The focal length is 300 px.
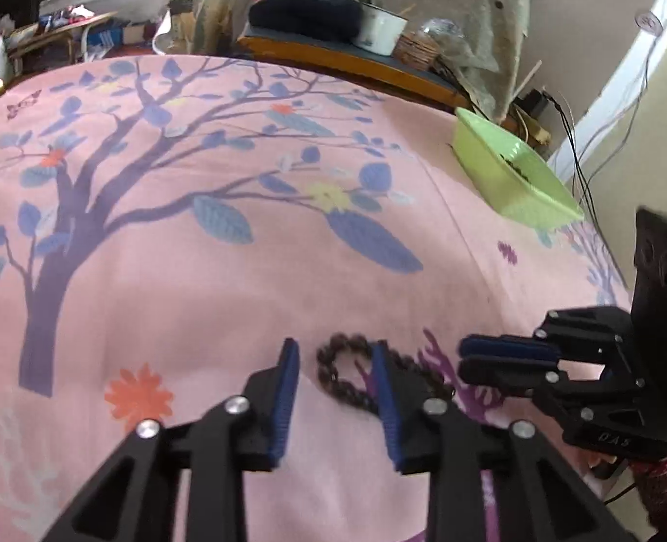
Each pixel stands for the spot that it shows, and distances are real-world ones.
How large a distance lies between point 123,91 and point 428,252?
348mm

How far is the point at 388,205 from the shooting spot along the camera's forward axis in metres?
0.221

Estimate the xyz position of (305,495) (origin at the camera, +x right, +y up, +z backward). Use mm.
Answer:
(-12, -93, -99)

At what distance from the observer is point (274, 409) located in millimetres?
78

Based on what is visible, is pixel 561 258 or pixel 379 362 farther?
pixel 561 258

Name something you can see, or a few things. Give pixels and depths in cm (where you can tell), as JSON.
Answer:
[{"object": "green tray", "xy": [508, 177], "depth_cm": 24.6}, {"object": "dark brown beaded bracelet", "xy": [369, 378]}, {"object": "pink tree-patterned cloth", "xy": [214, 274], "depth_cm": 14.4}]

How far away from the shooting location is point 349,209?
0.668 feet

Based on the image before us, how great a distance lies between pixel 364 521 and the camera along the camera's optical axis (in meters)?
0.097

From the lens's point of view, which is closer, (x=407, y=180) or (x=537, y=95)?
(x=407, y=180)

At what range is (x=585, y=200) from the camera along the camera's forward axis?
549mm

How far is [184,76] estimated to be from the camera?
0.268 metres

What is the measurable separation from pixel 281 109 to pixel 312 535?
1.081 feet

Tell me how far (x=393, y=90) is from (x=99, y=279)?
1.621 ft

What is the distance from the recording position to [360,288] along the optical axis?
168mm

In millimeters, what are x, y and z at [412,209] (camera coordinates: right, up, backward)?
(62, 49, -229)

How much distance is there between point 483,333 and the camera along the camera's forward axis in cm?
18.0

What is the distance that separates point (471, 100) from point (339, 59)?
0.260 m
